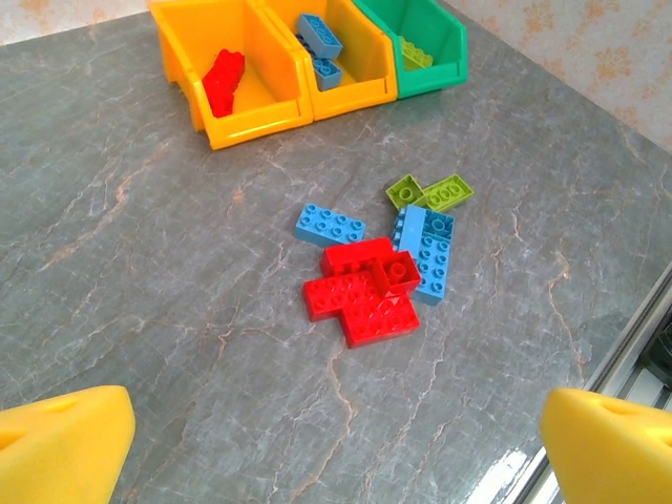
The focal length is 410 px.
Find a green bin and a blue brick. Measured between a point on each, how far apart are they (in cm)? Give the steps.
Green bin: at (421, 21), depth ~ 58.1 cm
Blue brick: at (320, 226), depth ~ 40.0 cm
Offset across the image ~ 33.3 cm
Depth offset = 58.1 - 40.0 = 18.1 cm
Total distance = sqrt(offset across the image**2 + depth offset**2) = sqrt(33.3**2 + 18.1**2) = 37.9 cm
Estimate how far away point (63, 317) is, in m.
0.334
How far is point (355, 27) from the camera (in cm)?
51.9
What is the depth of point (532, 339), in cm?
39.7
